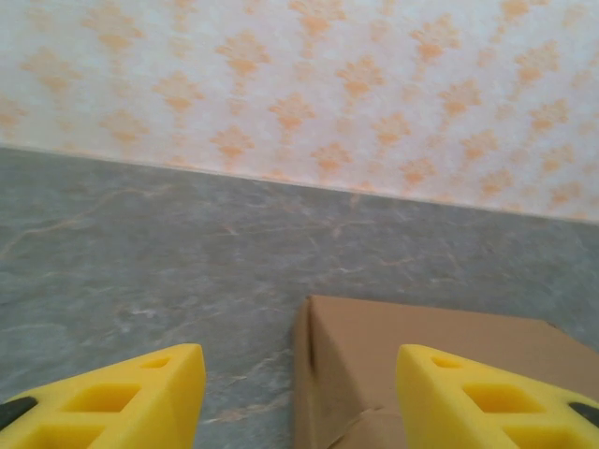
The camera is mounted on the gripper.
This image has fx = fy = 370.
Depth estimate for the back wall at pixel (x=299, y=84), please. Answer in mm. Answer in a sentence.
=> The back wall at pixel (x=299, y=84) sits 454 mm from the camera.
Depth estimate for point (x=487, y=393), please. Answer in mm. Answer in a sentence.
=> Point (x=487, y=393) sits 71 mm from the camera.
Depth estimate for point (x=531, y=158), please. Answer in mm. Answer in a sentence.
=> Point (x=531, y=158) sits 570 mm from the camera.
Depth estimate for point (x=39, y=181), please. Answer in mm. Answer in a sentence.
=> Point (x=39, y=181) sits 436 mm from the camera.
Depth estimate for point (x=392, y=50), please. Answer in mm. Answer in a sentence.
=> Point (x=392, y=50) sits 430 mm from the camera.
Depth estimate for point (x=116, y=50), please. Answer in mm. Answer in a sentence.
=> Point (x=116, y=50) sits 410 mm from the camera.
